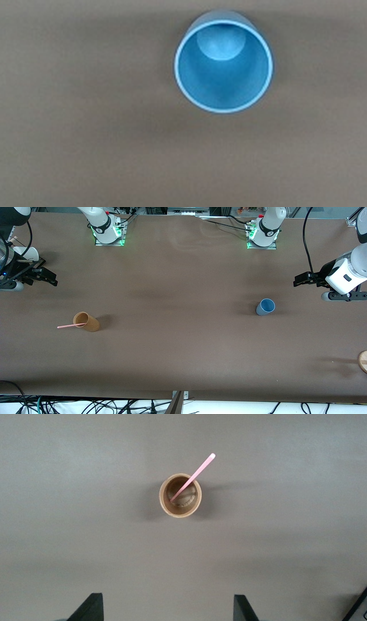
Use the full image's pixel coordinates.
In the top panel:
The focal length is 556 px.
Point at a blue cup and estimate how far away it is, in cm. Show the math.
Location: (223, 64)
Edges: (175, 63), (272, 63)
Span in pixels = 272 − 175 = 97 px
Real span ≈ 8.7 cm
Distance = focal length × real span / span in pixels = 556 × 8.7 / 97 = 49.9 cm
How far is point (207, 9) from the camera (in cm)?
54.1
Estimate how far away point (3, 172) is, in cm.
58.1
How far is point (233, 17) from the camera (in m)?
0.492
